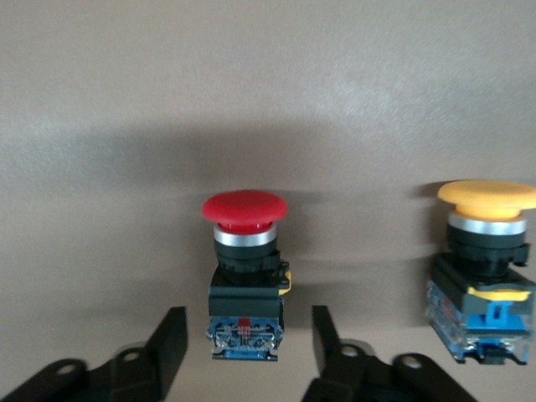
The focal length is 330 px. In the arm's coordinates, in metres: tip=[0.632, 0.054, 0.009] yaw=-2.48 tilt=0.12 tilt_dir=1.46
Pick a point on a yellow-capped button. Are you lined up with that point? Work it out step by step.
Yellow-capped button: at (487, 275)
Where the gripper would land: (248, 320)
Gap right in the picture ≈ 0.104 m
Gap up in the picture ≈ 0.032 m
Picture right, in the arm's axes = (cos(yaw), sin(yaw)) = (cos(-2.48), sin(-2.48)) = (-0.789, -0.614)
Picture up, in the arm's axes = (-sin(yaw), cos(yaw)) = (0.614, -0.789)
Move = gap right × picture right + gap up × picture up = 0.104 × (-0.789, -0.614) + 0.032 × (0.614, -0.789) = (-0.062, -0.089) m
Goal = tip + move = (0.632, 0.054) + (-0.062, -0.089) = (0.570, -0.035) m
Distance to move = √((-0.062)² + (-0.089)²) = 0.108 m
Lined up (within 0.02 m)? 0.108 ≥ 0.02, so no
